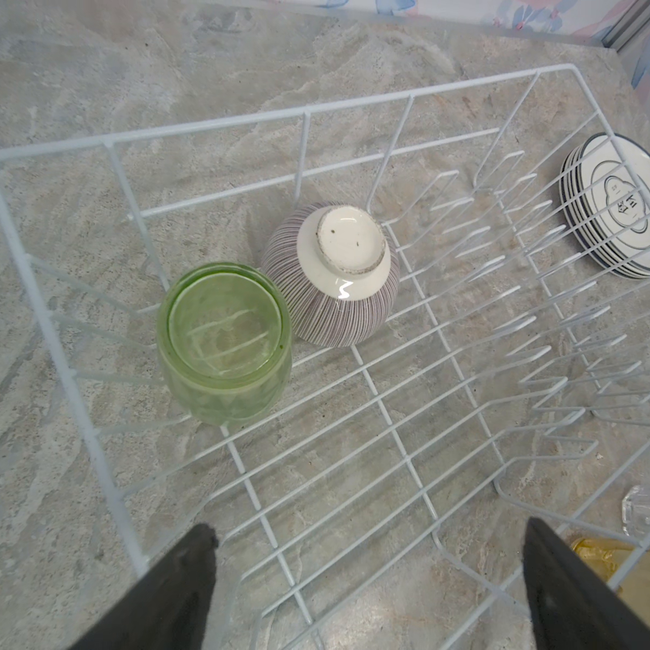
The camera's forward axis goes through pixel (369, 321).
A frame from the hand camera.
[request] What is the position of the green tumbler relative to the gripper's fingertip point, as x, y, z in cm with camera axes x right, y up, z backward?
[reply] (-6.7, 5.4, -8.6)
